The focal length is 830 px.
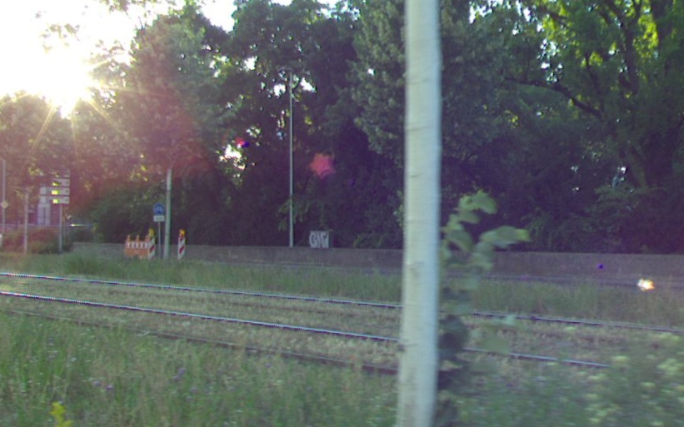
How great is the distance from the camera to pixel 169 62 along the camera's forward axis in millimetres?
25371

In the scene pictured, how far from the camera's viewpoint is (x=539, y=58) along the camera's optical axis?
28.1 meters

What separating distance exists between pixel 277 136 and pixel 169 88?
56.6 feet

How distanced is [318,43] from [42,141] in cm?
1142

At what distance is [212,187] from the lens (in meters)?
46.1

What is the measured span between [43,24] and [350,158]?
38.7 meters

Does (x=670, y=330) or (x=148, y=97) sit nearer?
(x=670, y=330)

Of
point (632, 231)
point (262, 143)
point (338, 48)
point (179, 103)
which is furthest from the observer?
point (262, 143)

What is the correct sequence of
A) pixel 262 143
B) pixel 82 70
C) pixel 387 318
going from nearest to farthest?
pixel 387 318 < pixel 262 143 < pixel 82 70

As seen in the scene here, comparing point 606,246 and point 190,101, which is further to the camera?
point 606,246

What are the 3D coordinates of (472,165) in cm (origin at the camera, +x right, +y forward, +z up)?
(532, 3318, 188)

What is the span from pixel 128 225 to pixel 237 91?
14031 mm

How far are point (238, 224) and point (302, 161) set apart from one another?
19.1 feet

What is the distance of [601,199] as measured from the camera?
27027 mm

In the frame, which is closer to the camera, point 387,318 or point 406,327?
point 406,327

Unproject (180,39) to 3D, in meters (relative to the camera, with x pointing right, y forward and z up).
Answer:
(-4.82, 25.50, 5.10)

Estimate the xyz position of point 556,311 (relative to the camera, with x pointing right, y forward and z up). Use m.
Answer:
(3.26, 12.40, -1.45)

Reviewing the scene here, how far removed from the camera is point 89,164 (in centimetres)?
5330

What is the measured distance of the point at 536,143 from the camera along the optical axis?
30683 millimetres

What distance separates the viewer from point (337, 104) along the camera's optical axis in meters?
32.8

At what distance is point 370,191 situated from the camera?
35.1 m

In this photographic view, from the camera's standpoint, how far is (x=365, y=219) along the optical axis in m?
35.6

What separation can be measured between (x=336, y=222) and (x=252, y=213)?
6.30 meters
